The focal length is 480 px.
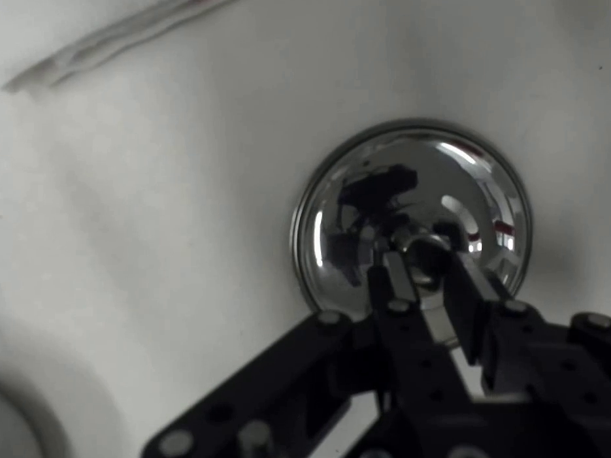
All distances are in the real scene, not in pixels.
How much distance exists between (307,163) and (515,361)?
105 mm

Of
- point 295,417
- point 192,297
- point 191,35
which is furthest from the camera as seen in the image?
point 192,297

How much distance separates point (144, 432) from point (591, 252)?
0.648 feet

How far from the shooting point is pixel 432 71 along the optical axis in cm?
17.1

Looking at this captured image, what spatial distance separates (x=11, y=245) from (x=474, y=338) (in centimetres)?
16.8

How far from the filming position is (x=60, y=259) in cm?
18.8

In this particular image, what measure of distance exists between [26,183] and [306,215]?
10.2 cm

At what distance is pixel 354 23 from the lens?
0.552 ft

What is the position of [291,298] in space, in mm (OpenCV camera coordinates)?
(-6, 28, 191)

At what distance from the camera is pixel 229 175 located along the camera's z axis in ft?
0.592

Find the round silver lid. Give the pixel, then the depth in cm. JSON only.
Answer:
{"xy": [481, 185], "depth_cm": 17.5}

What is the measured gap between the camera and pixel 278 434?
0.094 m

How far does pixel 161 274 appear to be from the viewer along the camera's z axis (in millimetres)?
189

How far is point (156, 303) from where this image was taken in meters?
0.192

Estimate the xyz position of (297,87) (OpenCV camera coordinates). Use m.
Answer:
(-0.003, -0.051, 0.173)

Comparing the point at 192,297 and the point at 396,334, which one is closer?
the point at 396,334

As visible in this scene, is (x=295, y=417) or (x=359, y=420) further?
(x=359, y=420)

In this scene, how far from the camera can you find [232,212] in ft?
0.602
